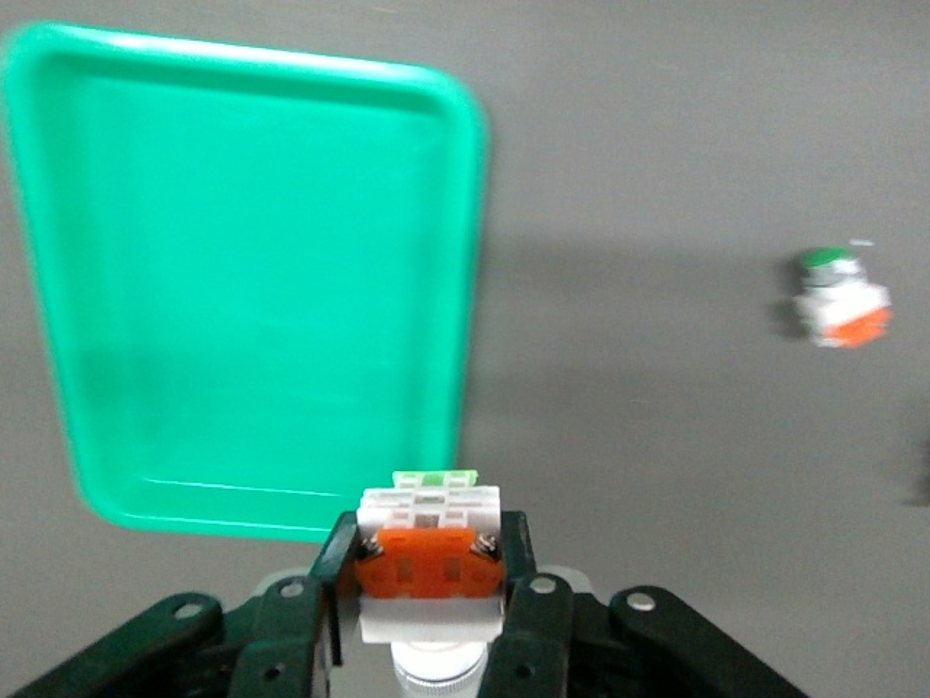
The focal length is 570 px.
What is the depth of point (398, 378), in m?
0.404
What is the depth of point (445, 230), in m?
0.346
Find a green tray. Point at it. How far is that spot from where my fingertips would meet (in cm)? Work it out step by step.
Where the fingertips would meet: pixel (434, 568), depth ≈ 16.4 cm
Green tray: pixel (250, 218), depth ≈ 35.9 cm
Ahead = object depth - fingertip depth = 35.9 - 16.4 = 19.5 cm
Right of the fingertips ≈ -13.0 cm
Down from the fingertips ≈ -14.9 cm
Distance = sqrt(ahead^2 + right^2 + down^2) = sqrt(19.5^2 + (-13.0)^2 + (-14.9)^2) = 27.8 cm
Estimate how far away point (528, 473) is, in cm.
44.0
